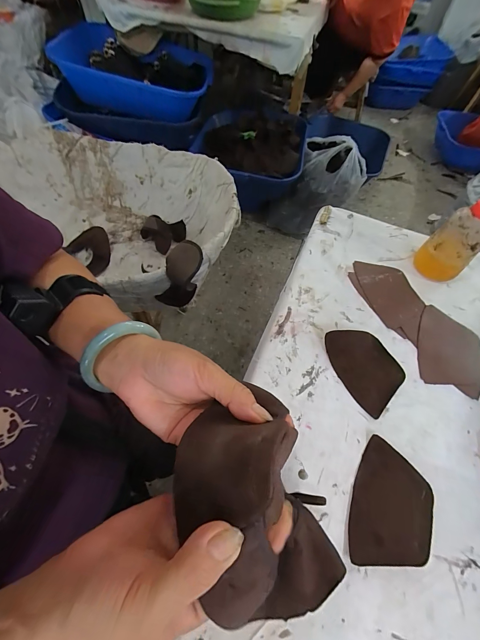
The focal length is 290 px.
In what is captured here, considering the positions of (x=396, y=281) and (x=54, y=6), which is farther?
(x=54, y=6)

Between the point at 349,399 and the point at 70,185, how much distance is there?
89.7cm

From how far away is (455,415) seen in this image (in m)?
0.33

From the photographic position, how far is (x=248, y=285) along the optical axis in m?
1.28

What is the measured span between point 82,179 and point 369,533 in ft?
3.26

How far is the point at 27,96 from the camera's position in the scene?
138.0 cm

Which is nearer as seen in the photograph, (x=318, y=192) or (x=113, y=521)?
(x=113, y=521)

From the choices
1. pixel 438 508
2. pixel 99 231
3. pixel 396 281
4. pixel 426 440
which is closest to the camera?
pixel 438 508

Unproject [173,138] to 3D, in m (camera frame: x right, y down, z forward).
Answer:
(-0.300, -0.821, 1.293)

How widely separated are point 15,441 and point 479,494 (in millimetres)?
432

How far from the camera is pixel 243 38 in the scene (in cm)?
113.8

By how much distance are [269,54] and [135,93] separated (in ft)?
1.83

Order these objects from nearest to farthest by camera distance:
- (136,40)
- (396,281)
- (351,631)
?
(351,631), (396,281), (136,40)

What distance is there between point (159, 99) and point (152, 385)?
131.6 centimetres

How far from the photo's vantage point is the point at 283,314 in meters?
0.39

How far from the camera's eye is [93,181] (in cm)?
82.3

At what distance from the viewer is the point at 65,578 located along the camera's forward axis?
0.524 feet

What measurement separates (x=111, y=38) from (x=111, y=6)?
0.336 feet

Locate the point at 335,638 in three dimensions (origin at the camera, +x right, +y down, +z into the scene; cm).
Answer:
(7.6, 25.3, 22.8)

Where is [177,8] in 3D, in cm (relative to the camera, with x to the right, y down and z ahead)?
(-25.9, -129.1, 118.9)

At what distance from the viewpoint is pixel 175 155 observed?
80.9 centimetres

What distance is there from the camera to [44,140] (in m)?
0.76

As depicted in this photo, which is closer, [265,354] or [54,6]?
[265,354]
